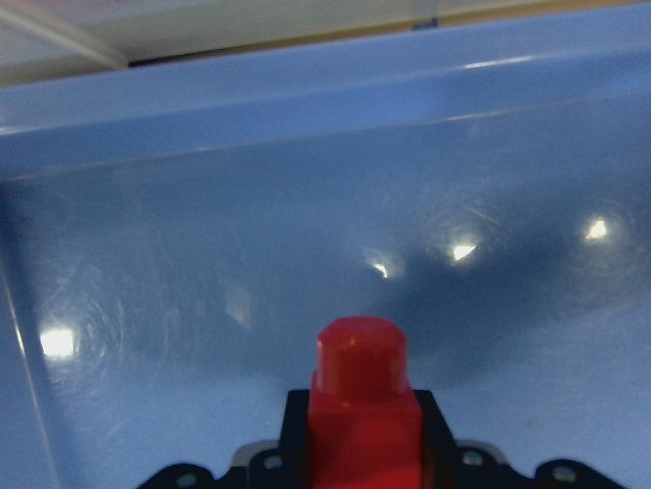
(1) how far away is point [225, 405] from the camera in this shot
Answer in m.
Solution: 0.198 metres.
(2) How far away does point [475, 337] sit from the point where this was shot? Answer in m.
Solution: 0.197 metres.
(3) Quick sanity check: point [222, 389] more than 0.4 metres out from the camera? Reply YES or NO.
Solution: NO.
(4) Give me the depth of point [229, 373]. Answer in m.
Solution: 0.195 metres.
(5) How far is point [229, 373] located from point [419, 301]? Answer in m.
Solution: 0.084 metres.
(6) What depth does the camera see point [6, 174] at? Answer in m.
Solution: 0.176 metres.
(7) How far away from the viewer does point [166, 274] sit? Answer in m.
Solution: 0.187 metres.
